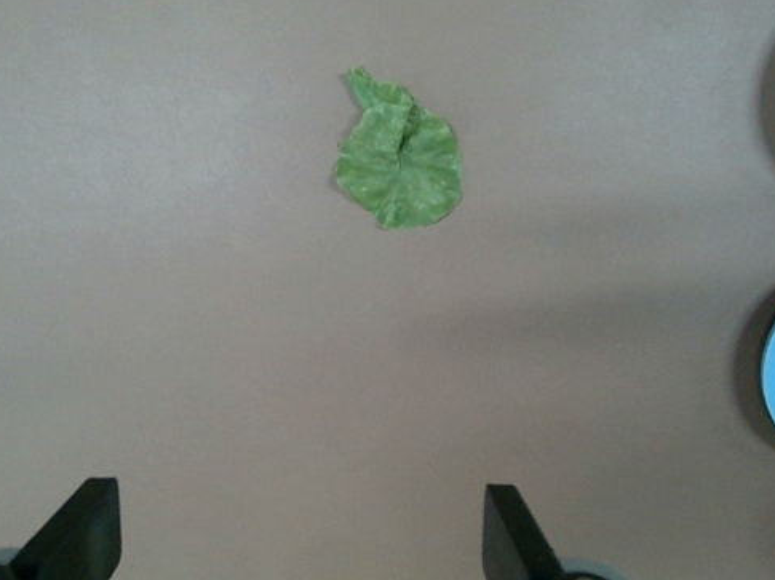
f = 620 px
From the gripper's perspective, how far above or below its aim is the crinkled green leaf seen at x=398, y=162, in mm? 132mm up
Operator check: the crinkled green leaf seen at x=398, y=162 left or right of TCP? right
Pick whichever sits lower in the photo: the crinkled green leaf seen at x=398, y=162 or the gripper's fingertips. the gripper's fingertips
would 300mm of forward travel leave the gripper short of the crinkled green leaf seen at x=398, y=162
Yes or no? yes
